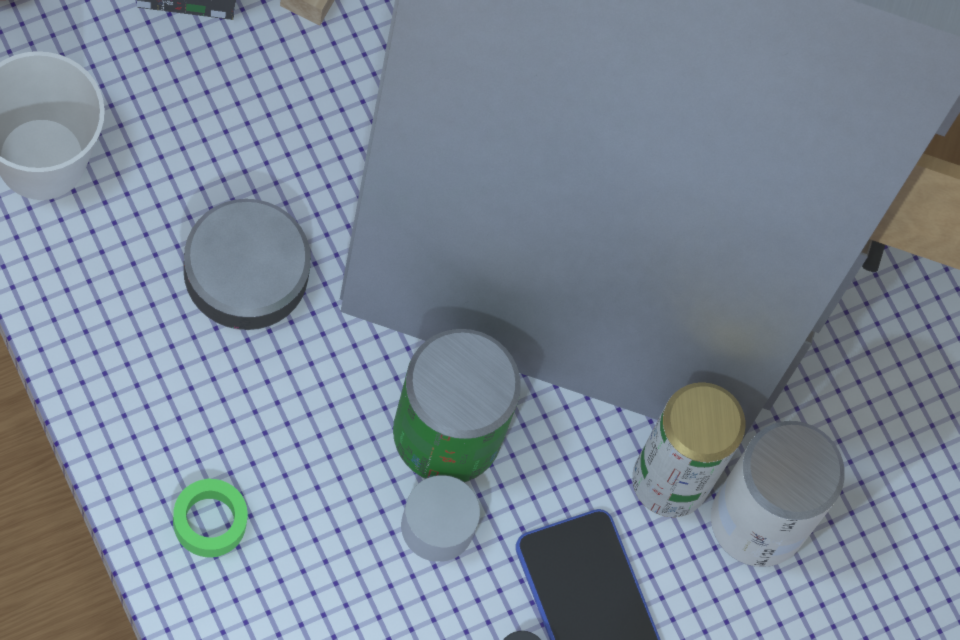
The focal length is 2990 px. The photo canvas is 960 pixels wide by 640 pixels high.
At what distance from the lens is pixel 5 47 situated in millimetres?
2075

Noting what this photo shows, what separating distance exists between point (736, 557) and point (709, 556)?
1.9cm

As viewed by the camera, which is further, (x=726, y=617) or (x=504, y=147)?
(x=726, y=617)

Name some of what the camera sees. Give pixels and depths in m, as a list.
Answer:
- can (688, 449): 1.887 m

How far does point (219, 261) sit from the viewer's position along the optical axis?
2.001 meters

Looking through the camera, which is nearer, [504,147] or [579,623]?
[504,147]

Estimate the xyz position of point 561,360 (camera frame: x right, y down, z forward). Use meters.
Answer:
(0.054, 0.027, 1.988)

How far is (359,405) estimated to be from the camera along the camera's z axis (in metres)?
2.014

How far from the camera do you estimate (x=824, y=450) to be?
1.909 m

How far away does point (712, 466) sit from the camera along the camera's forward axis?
1.901 meters

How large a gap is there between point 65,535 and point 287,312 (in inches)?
32.07

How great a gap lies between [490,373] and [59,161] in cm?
35.3

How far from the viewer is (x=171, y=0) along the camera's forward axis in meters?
2.079

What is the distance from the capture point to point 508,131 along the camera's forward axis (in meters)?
1.690

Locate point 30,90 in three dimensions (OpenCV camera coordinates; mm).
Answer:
(-304, -155, 2022)

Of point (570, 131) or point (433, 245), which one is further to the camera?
point (433, 245)

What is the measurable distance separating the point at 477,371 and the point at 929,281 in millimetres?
367

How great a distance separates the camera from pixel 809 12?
57.45 inches
